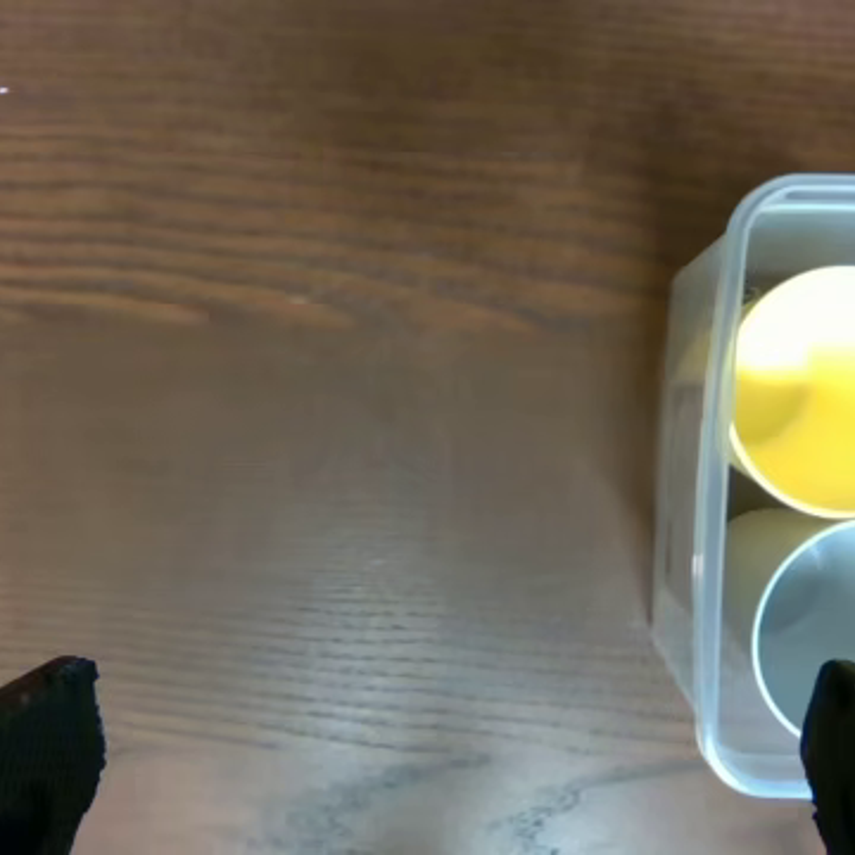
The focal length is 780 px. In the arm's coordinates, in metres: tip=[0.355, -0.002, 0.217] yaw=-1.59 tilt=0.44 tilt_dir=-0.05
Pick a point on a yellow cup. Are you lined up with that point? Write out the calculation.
Yellow cup: at (851, 414)
Spot straight below the gripper: (429, 499)
Gap right in the picture ≈ 0.139 m
Gap up in the picture ≈ 0.038 m
Picture right, in the arm's axes = (cos(yaw), sin(yaw)) = (cos(-1.59), sin(-1.59)) = (-0.019, -1.000)
Picture up, in the arm's axes = (-sin(yaw), cos(yaw)) = (1.000, -0.019)
Move = gap right × picture right + gap up × picture up = 0.139 × (-0.019, -1.000) + 0.038 × (1.000, -0.019) = (0.035, -0.140) m
Goal = tip + move = (0.355, -0.002) + (0.035, -0.140) = (0.390, -0.142) m
Distance to move = √(0.035² + (-0.140)²) = 0.144 m
Lined up (within 0.02 m)? 0.144 ≥ 0.02, so no
